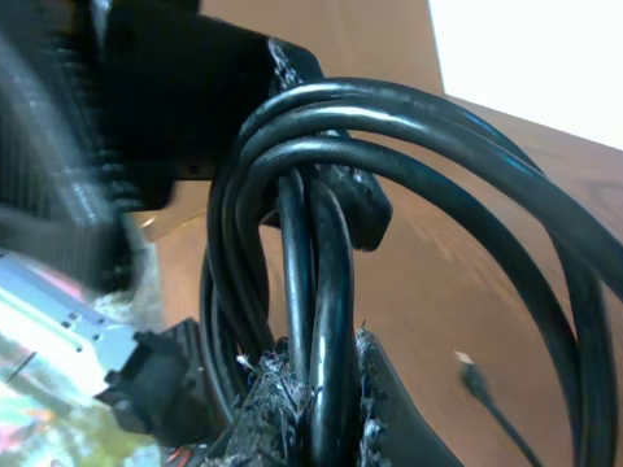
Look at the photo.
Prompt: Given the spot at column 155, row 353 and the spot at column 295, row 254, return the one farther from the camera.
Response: spot at column 155, row 353

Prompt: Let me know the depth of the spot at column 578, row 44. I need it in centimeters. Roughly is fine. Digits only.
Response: 65

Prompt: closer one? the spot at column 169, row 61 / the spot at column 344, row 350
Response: spot at column 344, row 350

